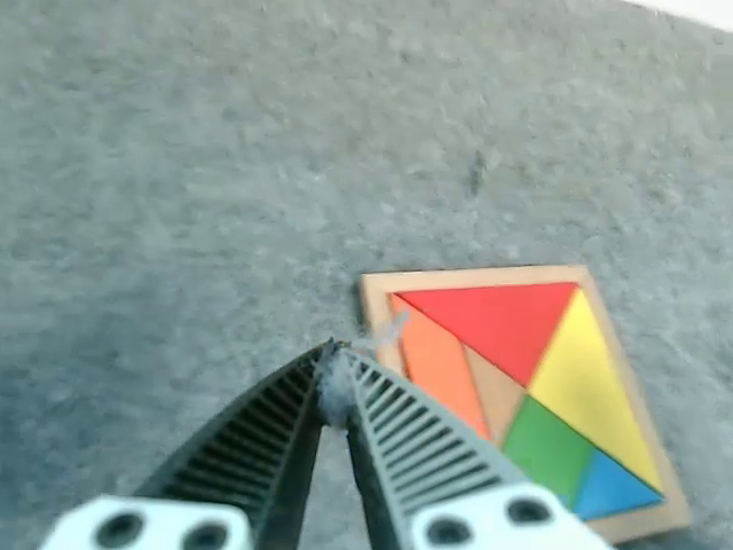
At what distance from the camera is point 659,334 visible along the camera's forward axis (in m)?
0.265

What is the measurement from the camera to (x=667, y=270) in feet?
0.945

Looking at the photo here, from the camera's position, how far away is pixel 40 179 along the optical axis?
21.7 cm

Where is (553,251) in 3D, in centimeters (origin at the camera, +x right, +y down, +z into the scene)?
(9.9, -1.3, 27.4)

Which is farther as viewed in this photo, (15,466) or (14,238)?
(14,238)

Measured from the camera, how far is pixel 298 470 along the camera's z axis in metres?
0.096

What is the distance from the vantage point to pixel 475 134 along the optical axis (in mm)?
303

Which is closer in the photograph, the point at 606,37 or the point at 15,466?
the point at 15,466

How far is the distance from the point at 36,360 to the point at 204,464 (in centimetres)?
13.5

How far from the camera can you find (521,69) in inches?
13.57

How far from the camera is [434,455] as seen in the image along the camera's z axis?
89 mm

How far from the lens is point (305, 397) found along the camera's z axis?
0.107 m

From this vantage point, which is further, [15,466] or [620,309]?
[620,309]

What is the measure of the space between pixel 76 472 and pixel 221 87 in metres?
0.189

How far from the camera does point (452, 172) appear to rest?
283 millimetres

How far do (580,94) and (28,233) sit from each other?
33.0 centimetres

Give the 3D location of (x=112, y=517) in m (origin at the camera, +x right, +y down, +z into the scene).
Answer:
(-0.035, 0.033, 0.072)

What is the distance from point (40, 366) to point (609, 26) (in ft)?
1.433

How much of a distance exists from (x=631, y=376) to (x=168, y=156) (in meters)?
0.235

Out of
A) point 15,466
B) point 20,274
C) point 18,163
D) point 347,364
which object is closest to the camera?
point 347,364

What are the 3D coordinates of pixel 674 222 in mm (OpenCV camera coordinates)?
(183, -32, 310)

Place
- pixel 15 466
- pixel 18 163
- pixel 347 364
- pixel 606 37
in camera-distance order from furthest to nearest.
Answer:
pixel 606 37 > pixel 18 163 > pixel 15 466 > pixel 347 364
